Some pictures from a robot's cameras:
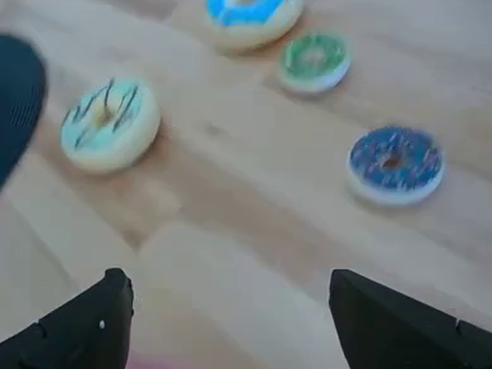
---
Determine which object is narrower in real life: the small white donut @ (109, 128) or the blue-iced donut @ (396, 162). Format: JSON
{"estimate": "blue-iced donut"}

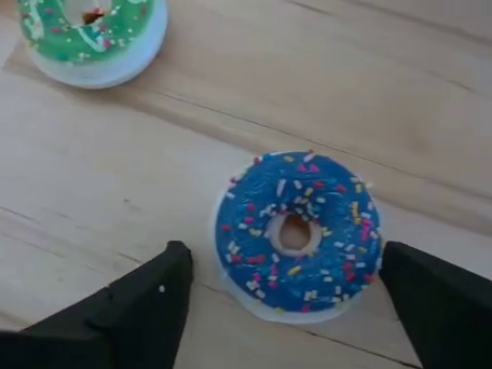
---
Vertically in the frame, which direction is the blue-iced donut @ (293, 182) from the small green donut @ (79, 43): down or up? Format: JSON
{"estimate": "down"}

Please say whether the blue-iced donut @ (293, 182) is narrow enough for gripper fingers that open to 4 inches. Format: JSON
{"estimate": true}

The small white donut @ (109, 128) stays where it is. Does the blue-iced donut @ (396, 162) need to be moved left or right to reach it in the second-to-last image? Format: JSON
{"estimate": "left"}

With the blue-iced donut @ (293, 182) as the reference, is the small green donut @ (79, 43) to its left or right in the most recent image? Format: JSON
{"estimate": "left"}

